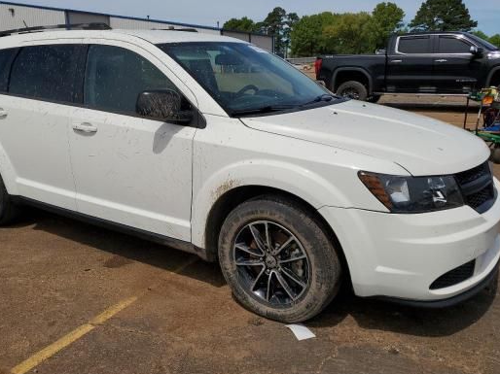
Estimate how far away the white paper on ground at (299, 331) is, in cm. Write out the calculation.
Endpoints: (285, 325), (316, 336)
True span ≈ 19.6 cm
Span in pixels = √((316 - 285)² + (336 - 325)²) = 33 px
Focal length ≈ 530 px
Depth = focal length × true span / span in pixels = 530 × 19.6 / 33 = 314.8 cm
